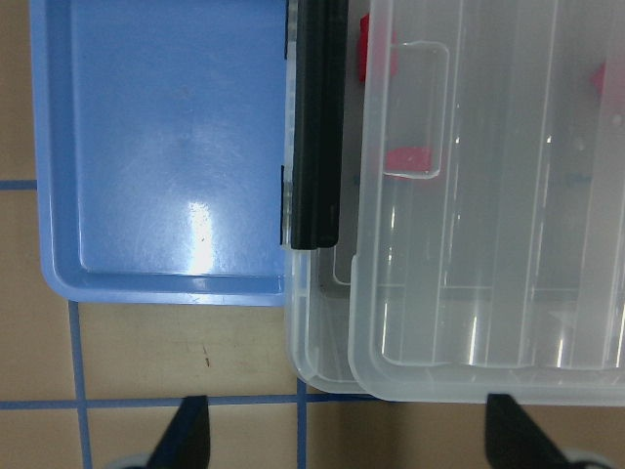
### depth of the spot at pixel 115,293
Roughly 44.7 cm.

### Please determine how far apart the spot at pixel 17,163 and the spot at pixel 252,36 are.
Roughly 26.5 cm.

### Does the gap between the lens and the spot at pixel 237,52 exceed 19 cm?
Yep.

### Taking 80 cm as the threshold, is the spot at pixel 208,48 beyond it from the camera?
Nope.

